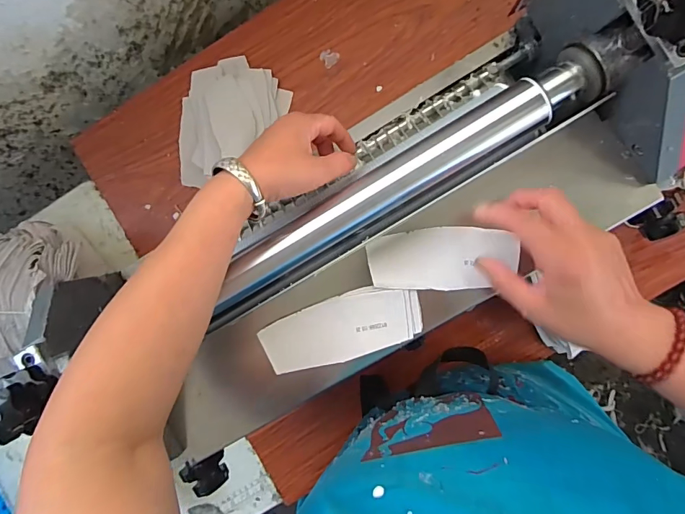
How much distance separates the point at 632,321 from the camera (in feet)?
0.99

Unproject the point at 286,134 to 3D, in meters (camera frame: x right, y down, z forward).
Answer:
(-0.047, -0.104, 0.349)

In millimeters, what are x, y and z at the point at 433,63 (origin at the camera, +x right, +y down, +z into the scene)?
(123, -263, 563)

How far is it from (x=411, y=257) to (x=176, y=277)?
0.677ft

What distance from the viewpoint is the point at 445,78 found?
1.413ft

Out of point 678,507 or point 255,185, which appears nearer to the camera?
point 678,507

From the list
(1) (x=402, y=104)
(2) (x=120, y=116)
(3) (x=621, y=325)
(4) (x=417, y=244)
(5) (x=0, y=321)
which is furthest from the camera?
(2) (x=120, y=116)

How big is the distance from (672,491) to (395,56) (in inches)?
20.81

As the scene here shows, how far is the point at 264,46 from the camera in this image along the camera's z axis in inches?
22.60

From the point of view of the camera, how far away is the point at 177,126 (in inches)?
23.16

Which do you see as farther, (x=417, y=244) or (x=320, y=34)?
(x=320, y=34)

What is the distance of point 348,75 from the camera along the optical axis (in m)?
0.57

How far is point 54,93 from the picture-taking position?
630mm

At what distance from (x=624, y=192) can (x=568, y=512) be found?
276 millimetres

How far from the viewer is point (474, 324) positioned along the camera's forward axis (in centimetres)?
59.4

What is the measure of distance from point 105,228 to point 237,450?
376 mm

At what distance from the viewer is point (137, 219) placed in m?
0.61

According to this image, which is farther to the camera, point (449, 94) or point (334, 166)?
point (449, 94)

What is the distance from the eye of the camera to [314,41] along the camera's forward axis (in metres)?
0.57

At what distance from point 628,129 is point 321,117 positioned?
0.850ft

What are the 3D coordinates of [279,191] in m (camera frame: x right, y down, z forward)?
(-0.051, -0.054, 0.338)

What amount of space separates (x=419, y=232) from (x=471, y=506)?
8.71 inches

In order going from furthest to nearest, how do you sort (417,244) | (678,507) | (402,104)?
(402,104), (417,244), (678,507)
